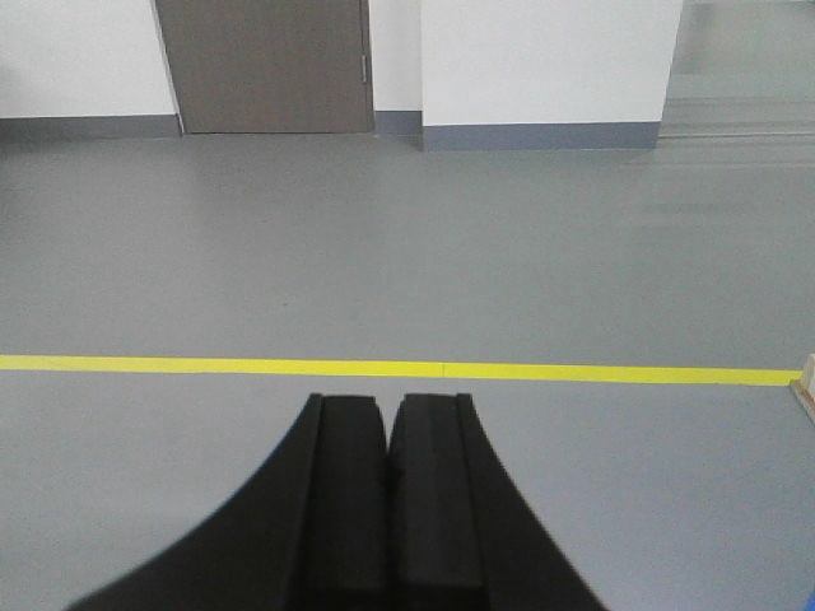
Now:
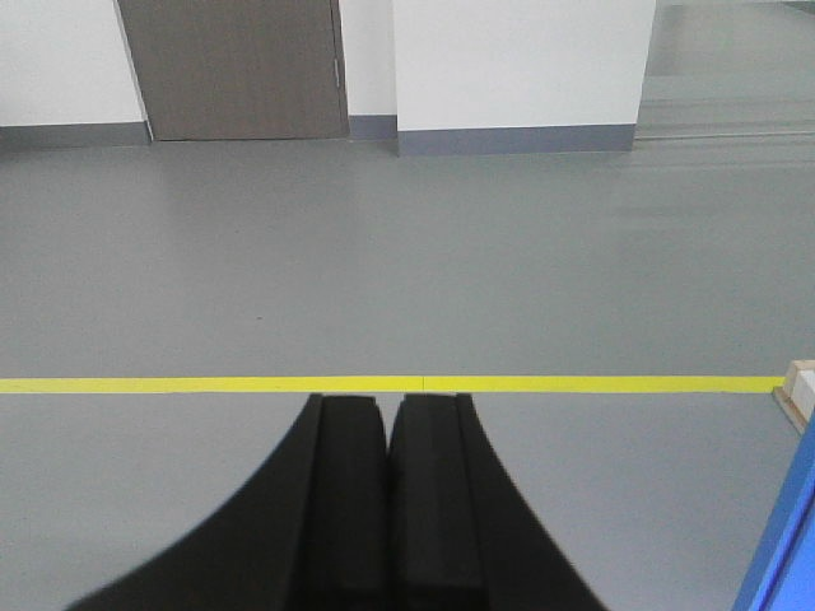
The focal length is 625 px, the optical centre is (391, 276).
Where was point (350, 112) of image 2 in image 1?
[376, 107]
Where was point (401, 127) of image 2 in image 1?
[426, 123]
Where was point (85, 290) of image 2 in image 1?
[119, 275]
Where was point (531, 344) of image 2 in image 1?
[551, 334]
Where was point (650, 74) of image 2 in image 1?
[676, 72]
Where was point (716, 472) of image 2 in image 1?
[731, 461]
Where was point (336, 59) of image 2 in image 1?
[364, 55]
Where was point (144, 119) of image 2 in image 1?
[176, 112]
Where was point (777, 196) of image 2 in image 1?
[802, 195]
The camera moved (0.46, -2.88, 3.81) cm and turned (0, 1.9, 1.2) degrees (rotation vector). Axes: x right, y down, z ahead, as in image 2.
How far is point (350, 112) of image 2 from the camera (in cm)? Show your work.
Same point in image 1: (376, 107)
Lens distortion: small
Corrected for the turn = (376, 107) rotated by (0, -1.9, -1.2) degrees = (352, 107)
Disparity in y = 107 - 112 = -5 px, too small to triangulate
Depth: about 281.2 cm
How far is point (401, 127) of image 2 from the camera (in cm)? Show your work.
Same point in image 1: (426, 123)
Lens distortion: small
Corrected for the turn = (426, 123) rotated by (0, -1.9, -1.2) degrees = (402, 123)
Disparity in y = 123 - 127 = -4 px, too small to triangulate
Depth: about 259.5 cm
